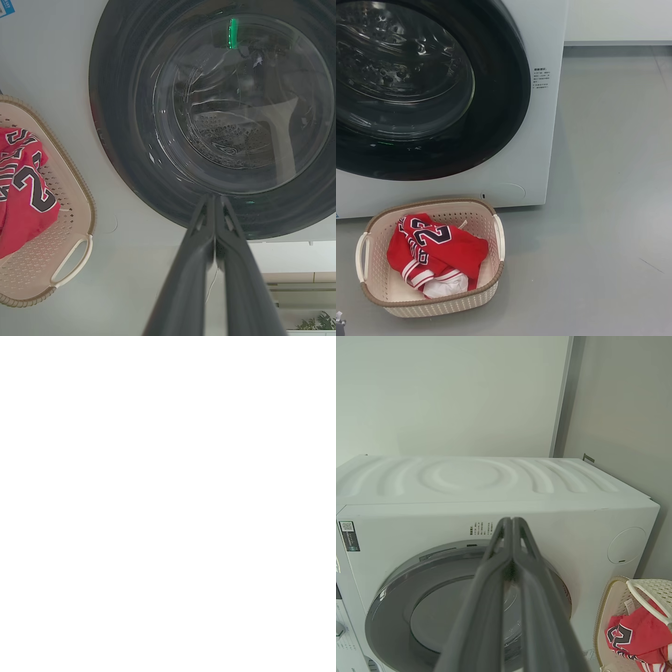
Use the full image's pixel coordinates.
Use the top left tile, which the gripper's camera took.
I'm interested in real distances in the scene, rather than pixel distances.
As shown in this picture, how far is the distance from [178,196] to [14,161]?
231 mm

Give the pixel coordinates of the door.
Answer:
(245, 112)

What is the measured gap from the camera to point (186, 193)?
41.3 centimetres

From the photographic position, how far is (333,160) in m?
0.295

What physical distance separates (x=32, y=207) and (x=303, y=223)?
0.388 meters

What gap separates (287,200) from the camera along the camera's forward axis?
13.57 inches

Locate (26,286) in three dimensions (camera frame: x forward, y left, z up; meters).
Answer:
(0.367, 0.196, -0.168)

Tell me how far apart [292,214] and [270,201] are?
0.040m

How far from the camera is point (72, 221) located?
442mm

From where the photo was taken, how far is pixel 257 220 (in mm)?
366

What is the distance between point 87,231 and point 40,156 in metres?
0.152

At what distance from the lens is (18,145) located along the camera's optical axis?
0.333 m

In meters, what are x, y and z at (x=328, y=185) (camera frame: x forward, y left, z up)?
(0.304, -0.238, -0.027)

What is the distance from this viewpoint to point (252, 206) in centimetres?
37.1

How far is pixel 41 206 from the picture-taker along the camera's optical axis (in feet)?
1.119
